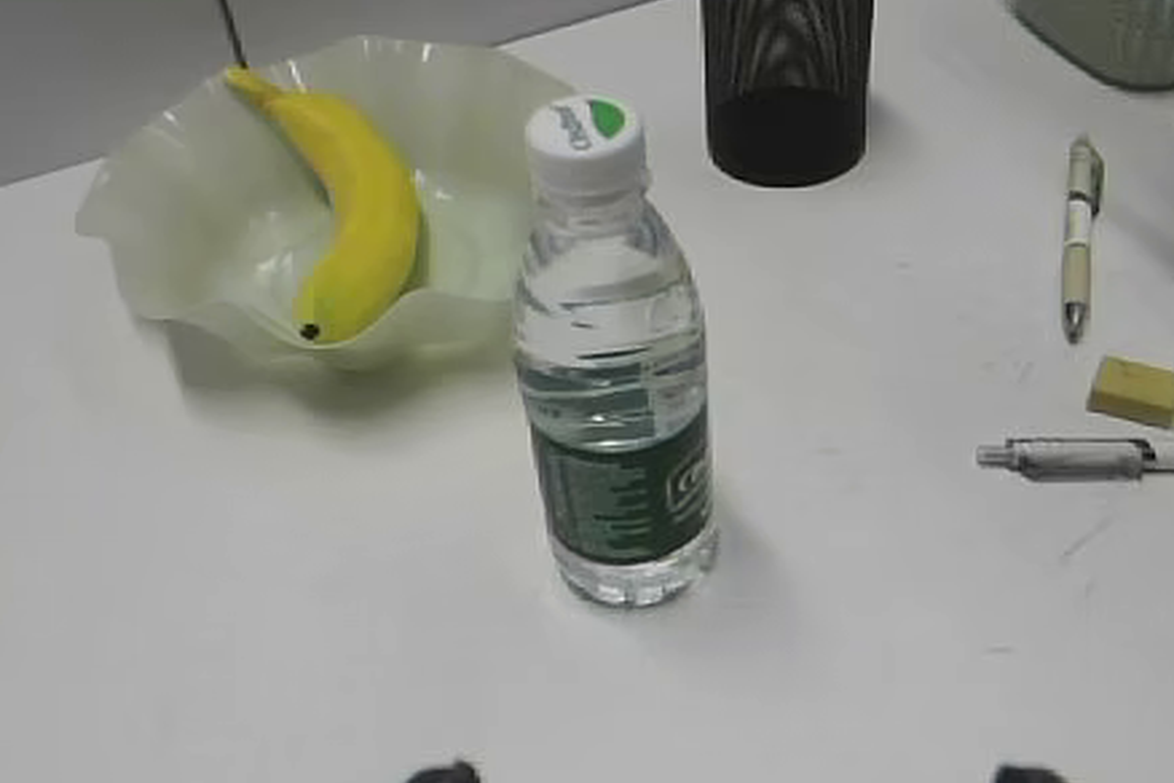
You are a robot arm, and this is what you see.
Prompt: Tell me the width of the bottle in the real world.
Response: 54 mm

Prompt: How far is the bottle from where the picture was taken?
Response: 367 mm

Prompt: How far is the bottle at 607,301 to the yellow eraser at 1137,392?
Response: 232 mm

Prompt: Tell me the distance between the camera and the yellow eraser at 1137,392.
Response: 498 mm

